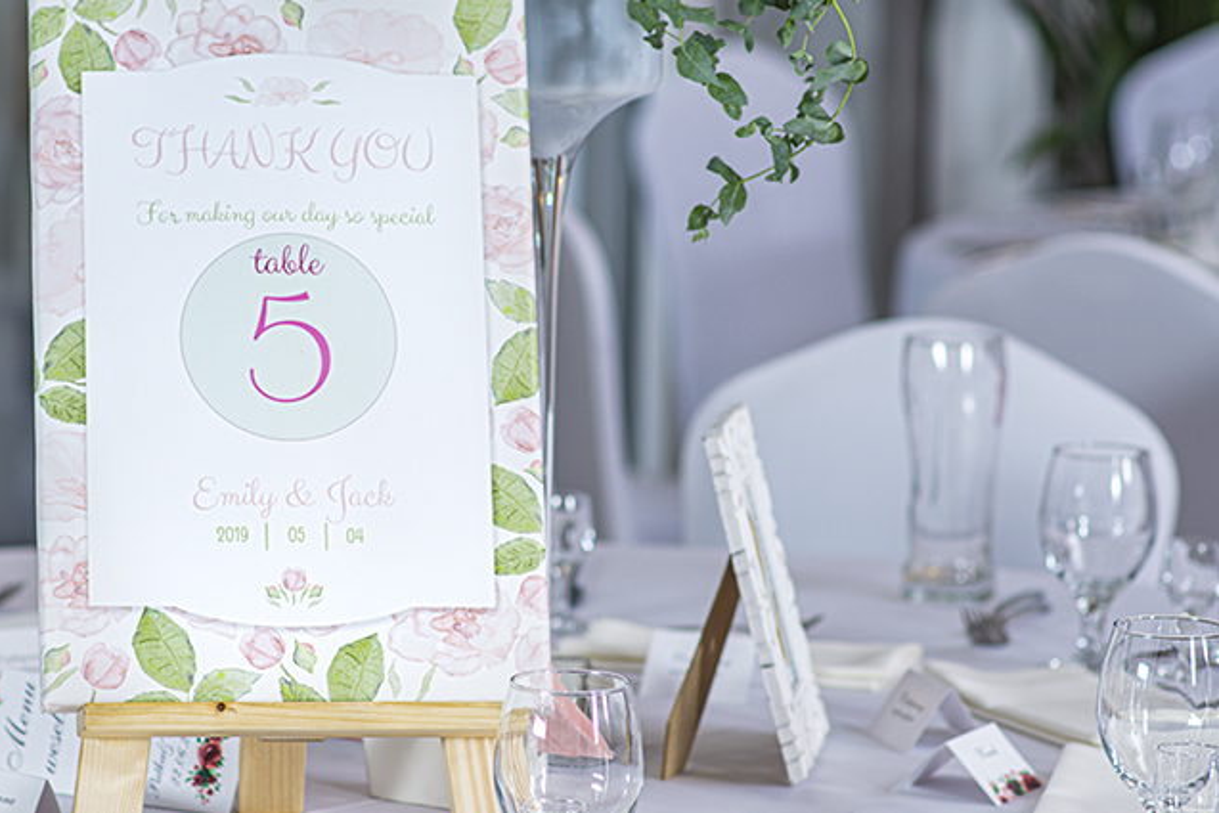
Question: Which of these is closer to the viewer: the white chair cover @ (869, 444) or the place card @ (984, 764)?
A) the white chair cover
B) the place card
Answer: B

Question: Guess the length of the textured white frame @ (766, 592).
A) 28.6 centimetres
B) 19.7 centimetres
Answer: B

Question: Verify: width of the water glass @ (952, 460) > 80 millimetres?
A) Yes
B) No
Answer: B

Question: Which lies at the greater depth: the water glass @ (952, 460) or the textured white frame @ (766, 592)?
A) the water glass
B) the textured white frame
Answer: A

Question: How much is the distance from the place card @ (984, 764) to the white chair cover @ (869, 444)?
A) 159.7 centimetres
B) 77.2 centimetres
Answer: B

